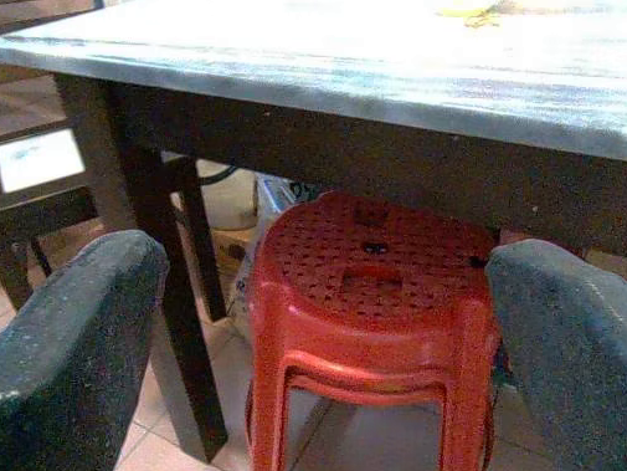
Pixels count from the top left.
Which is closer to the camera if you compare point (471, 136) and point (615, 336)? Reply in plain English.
Checking point (471, 136) against point (615, 336), the one with less depth is point (615, 336).
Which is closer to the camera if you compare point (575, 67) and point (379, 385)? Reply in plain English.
Checking point (575, 67) against point (379, 385), the one with less depth is point (575, 67).
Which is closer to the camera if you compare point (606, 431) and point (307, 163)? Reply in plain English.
Checking point (606, 431) against point (307, 163), the one with less depth is point (606, 431).
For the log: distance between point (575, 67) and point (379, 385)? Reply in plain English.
The Euclidean distance from point (575, 67) to point (379, 385) measures 32.3 cm.
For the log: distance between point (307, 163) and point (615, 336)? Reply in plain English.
Point (307, 163) and point (615, 336) are 32.1 cm apart.
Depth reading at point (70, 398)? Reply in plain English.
The camera's distance to point (70, 398) comes out to 6.2 cm.
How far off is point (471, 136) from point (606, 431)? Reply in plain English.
The distance of point (606, 431) from point (471, 136) is about 25.6 cm.
